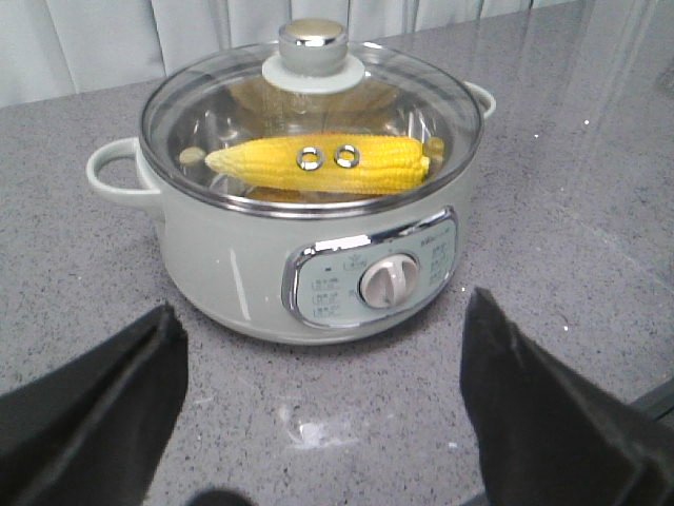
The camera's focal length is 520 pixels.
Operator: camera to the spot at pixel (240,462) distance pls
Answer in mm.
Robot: 313 millimetres
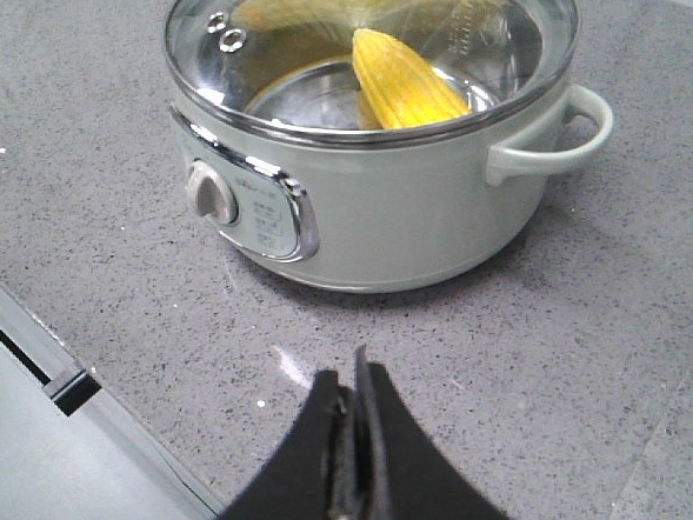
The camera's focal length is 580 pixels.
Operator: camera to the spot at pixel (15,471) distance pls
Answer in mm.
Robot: 996 millimetres
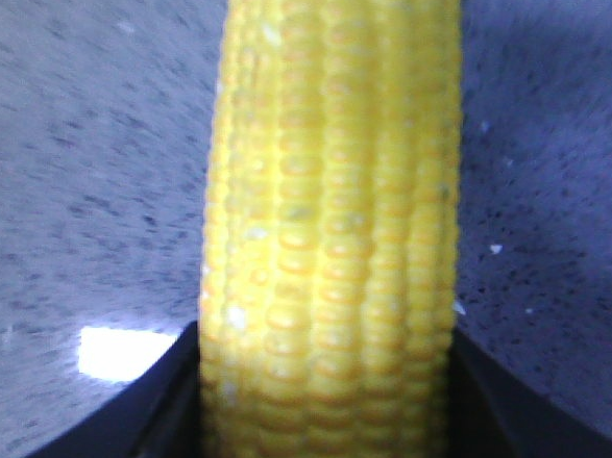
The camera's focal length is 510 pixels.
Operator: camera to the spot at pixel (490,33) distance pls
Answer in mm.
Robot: 174 millimetres
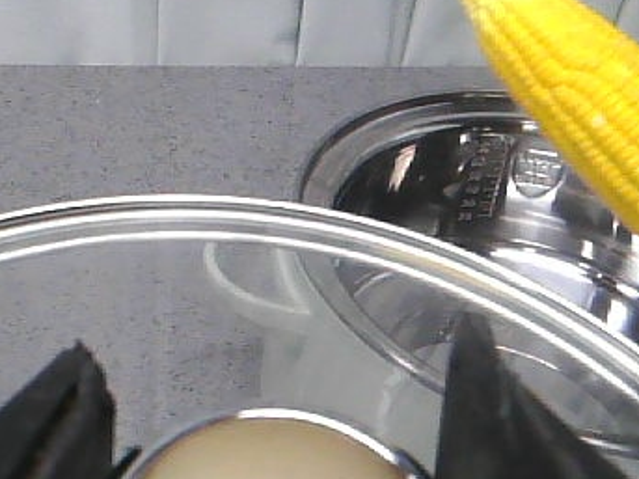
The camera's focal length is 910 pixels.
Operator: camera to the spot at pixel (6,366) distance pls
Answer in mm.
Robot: 472 millimetres
